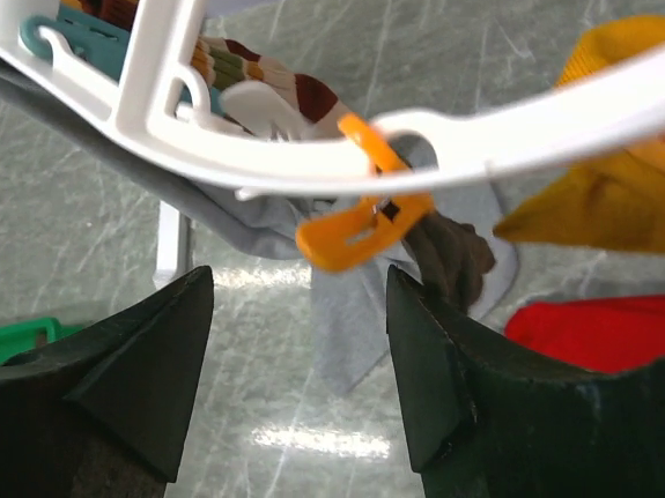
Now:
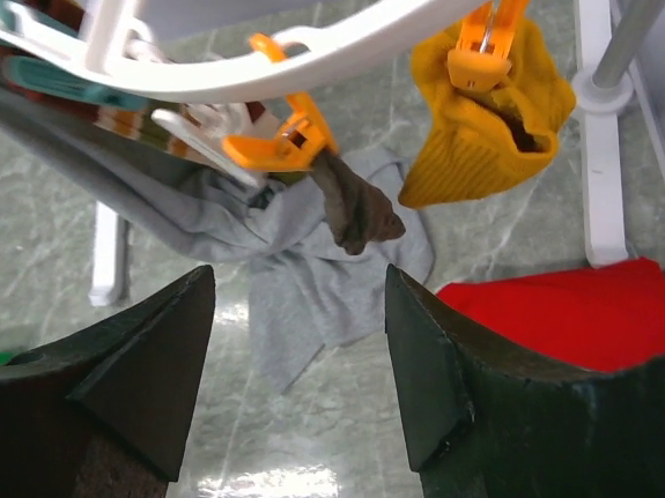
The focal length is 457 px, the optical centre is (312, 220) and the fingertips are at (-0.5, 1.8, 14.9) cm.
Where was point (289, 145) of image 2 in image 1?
[378, 215]
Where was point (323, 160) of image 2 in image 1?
[418, 226]
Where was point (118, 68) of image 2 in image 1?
[164, 129]
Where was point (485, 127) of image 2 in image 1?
[641, 186]
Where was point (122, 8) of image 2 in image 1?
[169, 44]
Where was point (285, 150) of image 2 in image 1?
[371, 220]
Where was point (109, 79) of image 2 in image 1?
[151, 142]
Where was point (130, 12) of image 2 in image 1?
[176, 52]
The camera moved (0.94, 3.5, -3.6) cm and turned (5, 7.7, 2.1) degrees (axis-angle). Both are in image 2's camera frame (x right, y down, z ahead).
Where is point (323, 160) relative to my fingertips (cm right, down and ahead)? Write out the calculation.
In image 1: (418, 226)
Lens distortion: small
With the camera's turn undone = (418, 226) rotated by (-5, -7.7, -2.1) degrees = (356, 263)
Shift in y = 263 − 160 = 103 px
Pixels from centre = 263 − 220 = 43 px
Depth = (focal length × move down − pixels from centre × move ahead) / shift = (457 × 3.5 − 43 × (-3.6)) / 103 = (1599.5 − (-154.8)) / 103 = 1754.3 / 103 = 17.0 cm
Right of the camera = (x − centre x) × depth / focal length = (323 − 312) × 17.0 / 457 = 0.4 cm
Down from the camera = (y − centre y) × depth / focal length = (160 − 220) × 17.0 / 457 = -2.2 cm
From the fingertips = (right, down, depth) − fingertips = (0.4, -2.2, 17.0) − (-0.5, 1.8, 14.9) = (0.9, -4.0, 2.1) cm
Between the fingers? no
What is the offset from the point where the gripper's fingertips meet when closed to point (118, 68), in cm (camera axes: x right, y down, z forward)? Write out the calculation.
In image 1: (164, 129)
Lens distortion: small
With the camera's turn undone = (164, 129) rotated by (-5, -7.7, -2.1) degrees = (92, 173)
Shift in y = 173 − 68 = 105 px
Pixels from centre = 173 − 220 = -47 px
Depth = (focal length × move down − pixels from centre × move ahead) / shift = (457 × 3.5 − (-47) × (-3.6)) / 105 = (1599.5 − 169.2) / 105 = 1430.3 / 105 = 13.6 cm
Right of the camera = (x − centre x) × depth / focal length = (118 − 312) × 13.6 / 457 = -5.8 cm
Down from the camera = (y − centre y) × depth / focal length = (68 − 220) × 13.6 / 457 = -4.5 cm
From the fingertips = (right, down, depth) − fingertips = (-5.8, -4.5, 13.6) − (-0.5, 1.8, 14.9) = (-5.3, -6.3, -1.3) cm
Between the fingers? no
